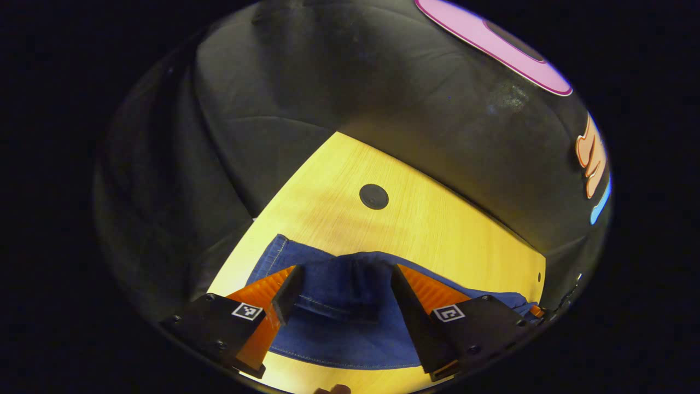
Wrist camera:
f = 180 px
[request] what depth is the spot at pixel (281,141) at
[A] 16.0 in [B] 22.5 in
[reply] [A]
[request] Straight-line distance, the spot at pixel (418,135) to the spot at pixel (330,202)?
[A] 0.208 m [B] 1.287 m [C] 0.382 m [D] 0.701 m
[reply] [A]
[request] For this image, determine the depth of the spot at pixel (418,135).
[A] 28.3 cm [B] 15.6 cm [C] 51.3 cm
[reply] [A]
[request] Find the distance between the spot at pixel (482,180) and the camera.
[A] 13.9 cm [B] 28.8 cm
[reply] [B]
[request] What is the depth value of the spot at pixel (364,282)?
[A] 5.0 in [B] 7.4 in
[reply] [B]
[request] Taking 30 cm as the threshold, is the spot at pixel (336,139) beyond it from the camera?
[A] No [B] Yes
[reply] [B]
